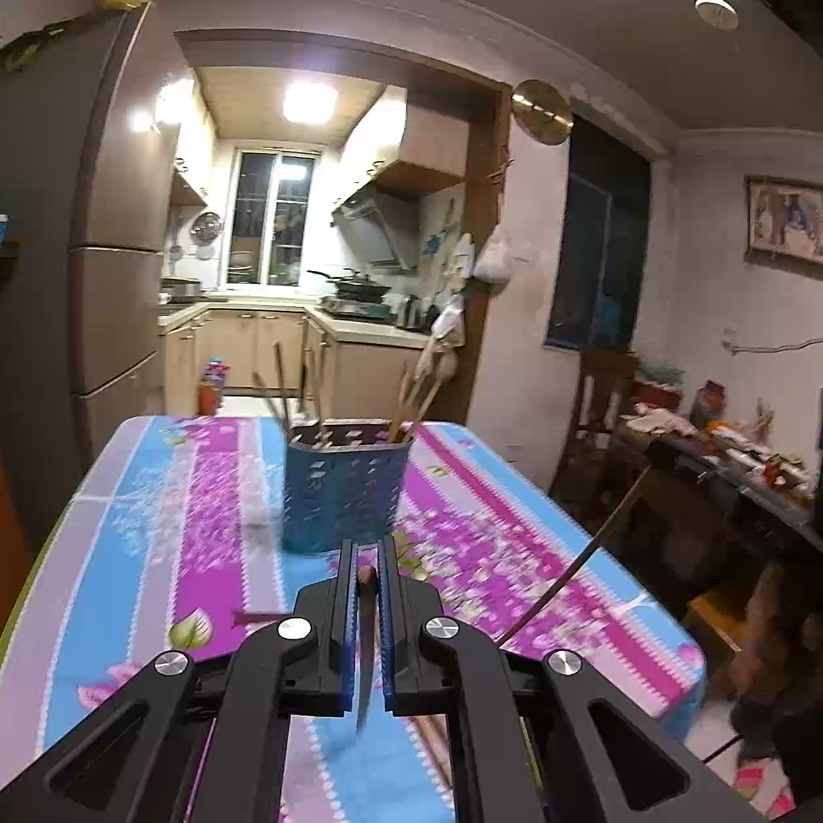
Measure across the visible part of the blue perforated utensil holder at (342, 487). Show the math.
Physical span: about 13.7 cm
Opposite edges: (284, 485), (400, 488)
Span in the image = sqrt((400 - 284)^2 + (488 - 485)^2) = 116 px
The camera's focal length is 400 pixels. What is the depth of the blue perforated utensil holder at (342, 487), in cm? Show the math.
Distance from the camera = focal length * physical span / span in the image = 400 * 13.7 / 116 = 47.2 cm
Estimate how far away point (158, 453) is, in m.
0.65
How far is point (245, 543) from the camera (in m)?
0.47
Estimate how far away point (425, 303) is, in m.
2.16
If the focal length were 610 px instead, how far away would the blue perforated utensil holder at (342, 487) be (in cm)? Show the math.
Distance from the camera = focal length * physical span / span in the image = 610 * 13.7 / 116 = 72.0 cm
